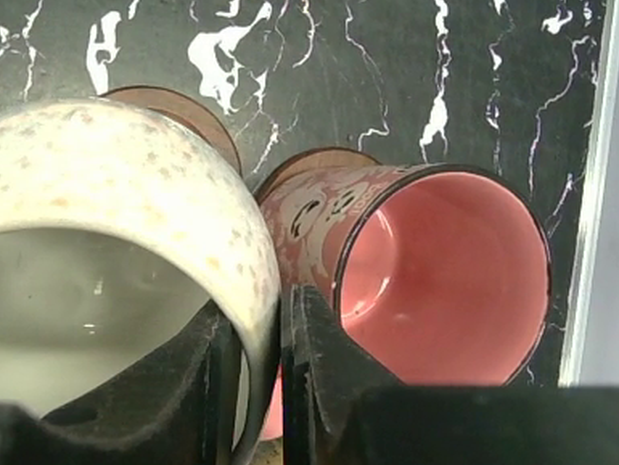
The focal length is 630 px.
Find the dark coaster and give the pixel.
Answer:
(185, 121)

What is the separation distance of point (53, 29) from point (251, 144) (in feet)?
0.340

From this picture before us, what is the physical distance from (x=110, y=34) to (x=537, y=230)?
8.01 inches

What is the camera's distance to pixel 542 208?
0.382 m

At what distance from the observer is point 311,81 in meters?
0.322

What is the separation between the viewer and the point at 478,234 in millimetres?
252

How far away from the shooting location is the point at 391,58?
33.7cm

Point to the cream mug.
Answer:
(40, 237)

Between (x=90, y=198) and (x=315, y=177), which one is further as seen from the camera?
(x=315, y=177)

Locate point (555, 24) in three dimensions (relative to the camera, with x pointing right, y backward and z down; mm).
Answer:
(146, -373, -123)

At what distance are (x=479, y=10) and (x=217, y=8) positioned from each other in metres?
0.150

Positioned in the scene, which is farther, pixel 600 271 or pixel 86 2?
pixel 600 271

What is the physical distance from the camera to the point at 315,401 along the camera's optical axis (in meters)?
0.077

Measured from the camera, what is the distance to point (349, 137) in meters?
0.333

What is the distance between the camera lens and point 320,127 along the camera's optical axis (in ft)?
1.070

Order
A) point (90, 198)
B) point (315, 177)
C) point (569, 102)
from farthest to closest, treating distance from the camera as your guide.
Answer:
point (569, 102) → point (315, 177) → point (90, 198)

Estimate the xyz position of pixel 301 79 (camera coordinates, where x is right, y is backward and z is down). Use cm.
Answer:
(-0.4, -32.0, -7.8)

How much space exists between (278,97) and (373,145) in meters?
0.058

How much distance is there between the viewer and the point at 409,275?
0.319m
